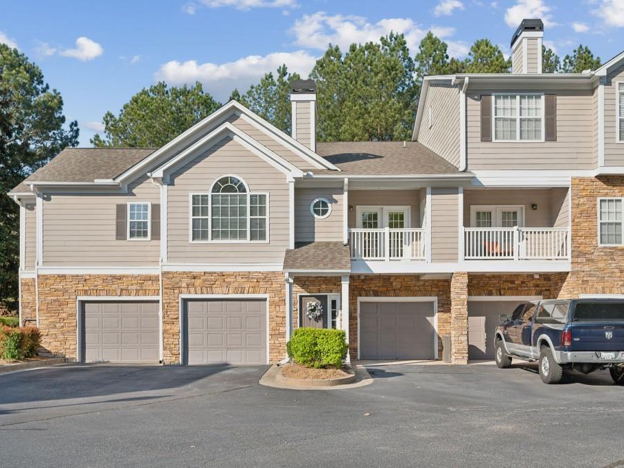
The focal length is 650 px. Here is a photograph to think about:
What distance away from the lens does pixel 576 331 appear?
1396 centimetres

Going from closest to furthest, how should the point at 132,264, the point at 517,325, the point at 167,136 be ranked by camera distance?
1. the point at 517,325
2. the point at 132,264
3. the point at 167,136

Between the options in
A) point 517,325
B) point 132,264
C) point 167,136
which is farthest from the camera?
point 167,136

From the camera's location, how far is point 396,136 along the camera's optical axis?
37.3 m

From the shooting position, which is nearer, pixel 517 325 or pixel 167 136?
pixel 517 325

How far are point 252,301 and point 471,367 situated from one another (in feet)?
21.7

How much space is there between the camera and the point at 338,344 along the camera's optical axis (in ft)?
51.0

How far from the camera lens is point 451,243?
63.8ft

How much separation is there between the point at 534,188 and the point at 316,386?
979 centimetres

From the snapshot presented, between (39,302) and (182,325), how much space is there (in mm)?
4651

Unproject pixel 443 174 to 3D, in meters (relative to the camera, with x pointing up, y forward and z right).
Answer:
(1.73, 19.03, 3.85)

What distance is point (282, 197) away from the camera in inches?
757

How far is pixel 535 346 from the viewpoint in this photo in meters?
15.5

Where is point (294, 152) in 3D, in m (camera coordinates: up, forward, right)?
(2.51, 20.10, -0.55)

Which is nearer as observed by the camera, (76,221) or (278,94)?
(76,221)

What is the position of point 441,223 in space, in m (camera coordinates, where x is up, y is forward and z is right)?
(0.32, 19.50, 3.86)

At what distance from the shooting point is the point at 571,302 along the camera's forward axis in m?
14.5

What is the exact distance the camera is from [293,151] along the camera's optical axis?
2008cm

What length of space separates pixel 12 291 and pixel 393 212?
2040 cm

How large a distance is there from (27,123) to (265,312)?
31.2m

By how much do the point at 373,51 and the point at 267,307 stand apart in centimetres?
2542

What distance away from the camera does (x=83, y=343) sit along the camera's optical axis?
20339 millimetres
